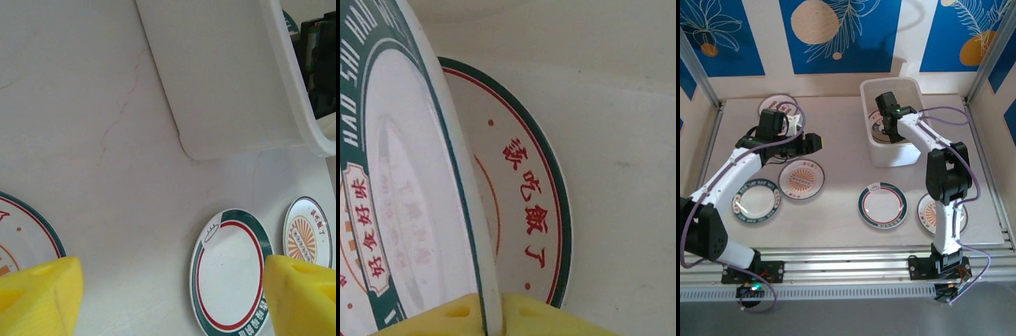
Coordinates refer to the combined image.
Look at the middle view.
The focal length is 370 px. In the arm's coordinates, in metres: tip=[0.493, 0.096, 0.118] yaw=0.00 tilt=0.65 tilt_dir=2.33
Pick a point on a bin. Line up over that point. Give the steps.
Bin: pixel (662, 99)
Where the gripper would land: (586, 250)
Gap right in the image ~ 0.033 m
Gap up in the image ~ 0.070 m
Image right, in the arm's axes = (cos(yaw), sin(yaw)) = (cos(0.00), sin(0.00)) = (1.000, 0.000)
Image up, in the arm's axes = (-sin(yaw), cos(yaw)) = (0.000, 1.000)
Move = gap right * image right + gap up * image up = 0.033 * (1.000, 0.000) + 0.070 * (0.000, 1.000) = (0.033, 0.070) m
New position = tip + move = (0.493, 0.096) + (0.033, 0.070) = (0.526, 0.166) m
Distance to move = sqrt(0.033**2 + 0.070**2) = 0.077 m
Already lined up (within 0.02 m)? 0.077 >= 0.02, so no
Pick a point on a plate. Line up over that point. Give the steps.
Plate: pixel (396, 164)
Where the gripper would land: (586, 250)
Gap right in the image ~ -0.078 m
Gap up in the image ~ 0.041 m
Image right, in the arm's axes = (cos(yaw), sin(yaw)) = (cos(0.00), sin(0.00)) = (1.000, 0.000)
Image up, in the arm's axes = (-sin(yaw), cos(yaw)) = (0.000, 1.000)
Move = gap right * image right + gap up * image up = -0.078 * (1.000, 0.000) + 0.041 * (0.000, 1.000) = (-0.078, 0.041) m
New position = tip + move = (0.493, 0.096) + (-0.078, 0.041) = (0.415, 0.137) m
Distance to move = sqrt((-0.078)**2 + 0.041**2) = 0.088 m
Already lined up (within 0.02 m)? 0.088 >= 0.02, so no
